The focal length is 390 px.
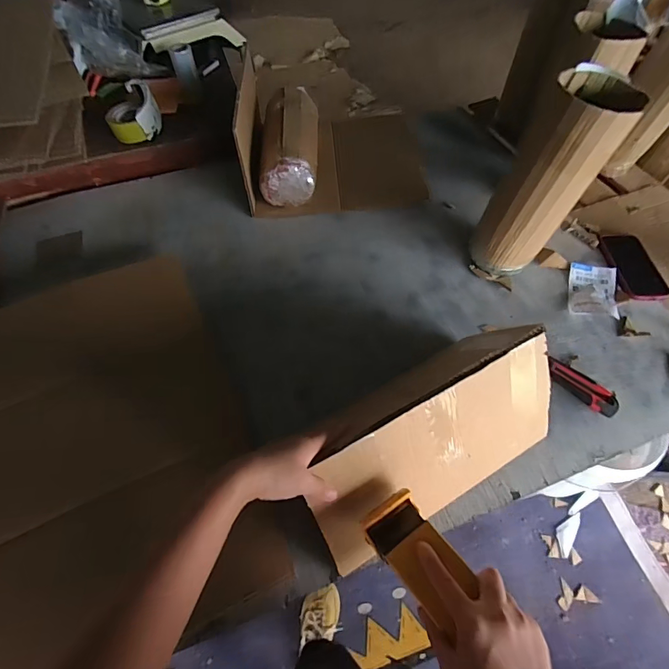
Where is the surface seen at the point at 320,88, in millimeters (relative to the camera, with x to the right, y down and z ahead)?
(-87, -1577, 2507)

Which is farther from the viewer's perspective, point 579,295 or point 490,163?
point 490,163

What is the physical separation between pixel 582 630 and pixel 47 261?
1553mm

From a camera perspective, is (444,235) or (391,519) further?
(444,235)

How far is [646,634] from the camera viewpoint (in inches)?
40.30

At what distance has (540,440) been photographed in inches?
22.37

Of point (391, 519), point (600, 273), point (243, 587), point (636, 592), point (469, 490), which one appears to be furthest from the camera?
point (636, 592)

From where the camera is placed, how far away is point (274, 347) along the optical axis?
63.1 centimetres

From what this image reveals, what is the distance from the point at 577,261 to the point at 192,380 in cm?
78.6

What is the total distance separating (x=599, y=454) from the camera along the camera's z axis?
22.38 inches

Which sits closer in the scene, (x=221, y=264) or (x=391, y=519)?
(x=391, y=519)

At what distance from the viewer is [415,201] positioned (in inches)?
33.34

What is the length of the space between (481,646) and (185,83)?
1167 millimetres

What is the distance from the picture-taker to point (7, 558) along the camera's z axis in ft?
1.853

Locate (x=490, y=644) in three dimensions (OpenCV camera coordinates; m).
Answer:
(0.119, 0.236, 0.298)

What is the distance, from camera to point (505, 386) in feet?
1.571

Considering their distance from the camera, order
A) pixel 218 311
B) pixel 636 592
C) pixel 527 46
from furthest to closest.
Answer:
pixel 636 592 > pixel 527 46 > pixel 218 311

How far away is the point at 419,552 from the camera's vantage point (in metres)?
0.378

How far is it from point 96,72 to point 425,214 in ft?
2.932

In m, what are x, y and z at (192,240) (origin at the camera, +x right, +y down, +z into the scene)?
(-0.294, -0.195, 0.813)

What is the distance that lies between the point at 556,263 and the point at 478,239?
0.159 m

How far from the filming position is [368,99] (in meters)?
2.293

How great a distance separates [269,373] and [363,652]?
90.6cm
